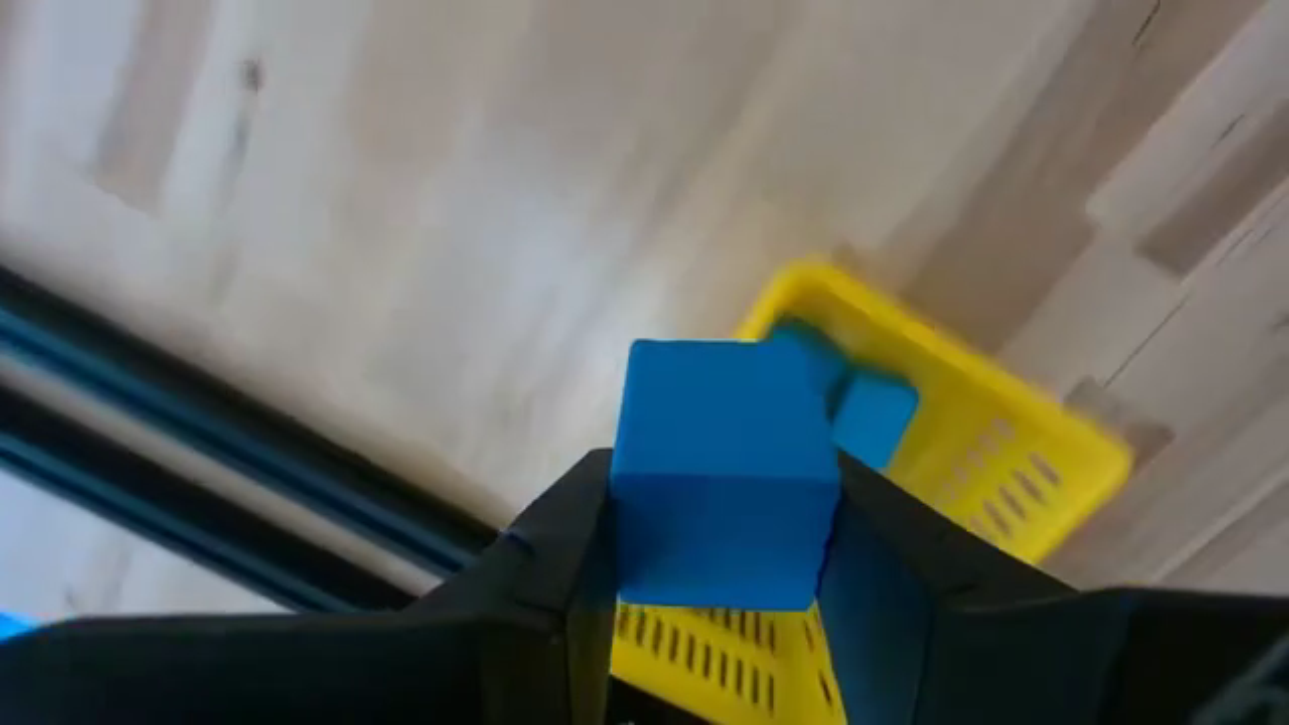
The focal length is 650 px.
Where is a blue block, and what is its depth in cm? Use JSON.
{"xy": [722, 480], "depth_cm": 8.7}
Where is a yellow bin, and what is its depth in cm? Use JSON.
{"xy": [1014, 466], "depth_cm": 20.9}
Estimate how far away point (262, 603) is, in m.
0.29
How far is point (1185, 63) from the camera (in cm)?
18.9
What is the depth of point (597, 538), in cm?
7.8
